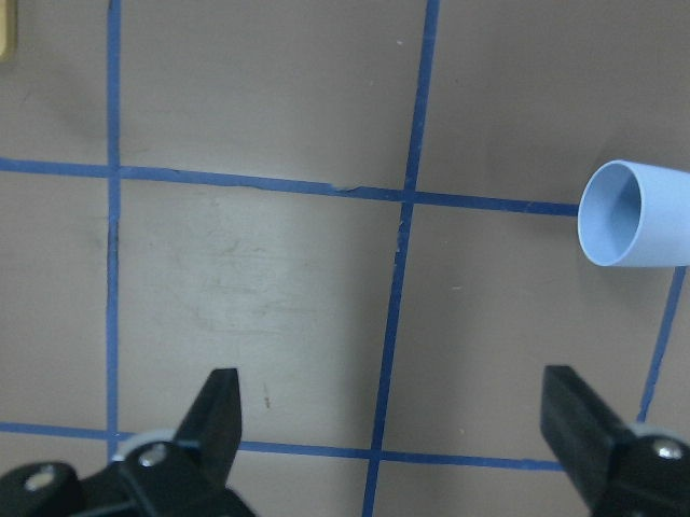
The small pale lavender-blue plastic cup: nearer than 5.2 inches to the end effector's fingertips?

No

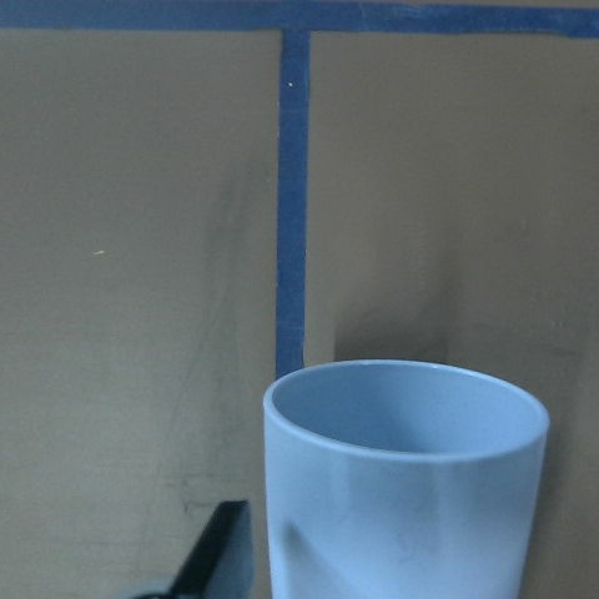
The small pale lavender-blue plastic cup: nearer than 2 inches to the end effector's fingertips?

Yes

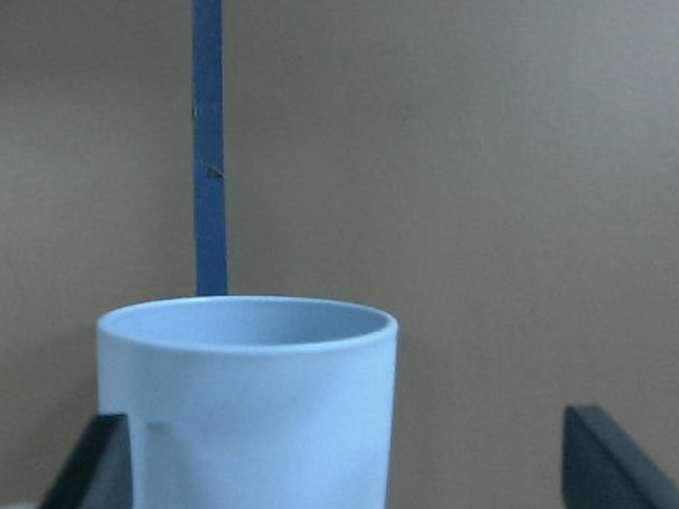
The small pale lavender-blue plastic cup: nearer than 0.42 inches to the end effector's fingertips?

No

